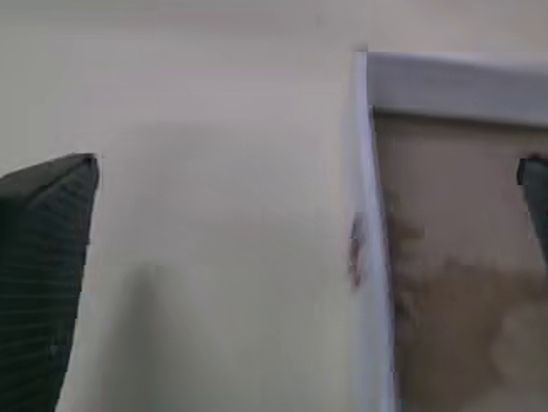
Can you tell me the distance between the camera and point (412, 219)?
12.6 cm

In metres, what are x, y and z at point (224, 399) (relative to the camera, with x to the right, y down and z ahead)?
(-0.008, 0.031, 0.109)

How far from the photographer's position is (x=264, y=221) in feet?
0.407

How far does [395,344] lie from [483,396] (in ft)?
0.051

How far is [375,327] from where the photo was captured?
0.365 ft

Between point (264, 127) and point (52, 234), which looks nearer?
point (52, 234)

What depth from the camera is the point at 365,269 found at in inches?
4.60

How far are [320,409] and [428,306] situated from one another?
0.086 feet

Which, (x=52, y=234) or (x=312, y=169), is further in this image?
(x=312, y=169)

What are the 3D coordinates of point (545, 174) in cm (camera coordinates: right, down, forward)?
(3.8, -0.5, 9.4)

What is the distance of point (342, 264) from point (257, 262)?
15 mm

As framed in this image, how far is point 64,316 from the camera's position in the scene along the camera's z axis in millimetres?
84

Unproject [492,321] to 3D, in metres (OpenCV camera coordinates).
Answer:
(0.038, 0.020, 0.117)

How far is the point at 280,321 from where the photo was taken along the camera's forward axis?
11.6 cm

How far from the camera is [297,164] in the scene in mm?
130

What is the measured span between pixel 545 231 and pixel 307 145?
5.2 centimetres

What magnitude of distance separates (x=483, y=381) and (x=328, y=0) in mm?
91

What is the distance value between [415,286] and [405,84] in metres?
0.041

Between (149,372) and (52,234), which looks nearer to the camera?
(52,234)

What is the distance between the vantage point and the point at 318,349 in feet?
0.373

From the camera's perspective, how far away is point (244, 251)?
4.76 inches
